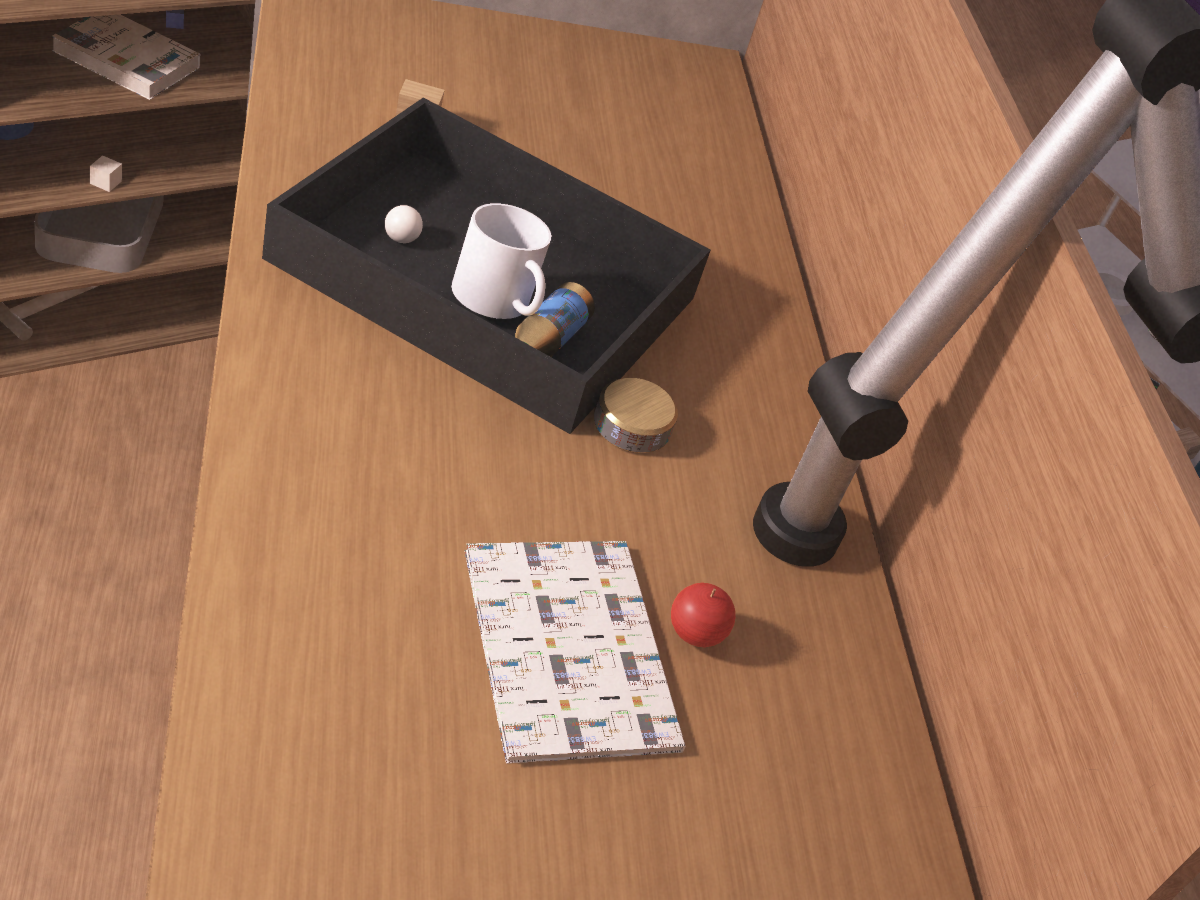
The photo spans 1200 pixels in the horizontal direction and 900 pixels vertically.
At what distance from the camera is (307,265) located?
1.631 m

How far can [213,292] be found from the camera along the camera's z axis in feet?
9.533

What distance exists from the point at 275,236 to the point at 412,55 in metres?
0.495

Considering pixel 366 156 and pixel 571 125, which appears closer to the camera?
pixel 366 156

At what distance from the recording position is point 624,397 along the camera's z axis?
1587 millimetres

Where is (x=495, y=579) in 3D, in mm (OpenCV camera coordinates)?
(-97, 121, 1407)

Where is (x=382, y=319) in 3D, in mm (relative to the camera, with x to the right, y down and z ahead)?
(-234, -140, 1621)

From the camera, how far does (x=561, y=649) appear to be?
136.8 cm

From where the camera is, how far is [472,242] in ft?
5.294

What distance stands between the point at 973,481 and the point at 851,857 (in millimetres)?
362

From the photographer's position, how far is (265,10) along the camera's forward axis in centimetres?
200.8

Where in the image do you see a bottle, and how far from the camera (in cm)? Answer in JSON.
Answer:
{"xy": [557, 318], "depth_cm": 162.6}

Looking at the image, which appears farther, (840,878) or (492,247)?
(492,247)

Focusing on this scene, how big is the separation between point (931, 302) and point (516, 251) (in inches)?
18.61

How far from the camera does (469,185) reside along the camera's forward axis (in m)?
1.837

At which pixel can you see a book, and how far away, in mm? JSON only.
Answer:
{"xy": [570, 652], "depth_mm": 1368}

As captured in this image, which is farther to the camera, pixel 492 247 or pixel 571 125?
pixel 571 125

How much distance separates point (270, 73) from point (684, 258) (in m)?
0.595

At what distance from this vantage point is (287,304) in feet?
5.310
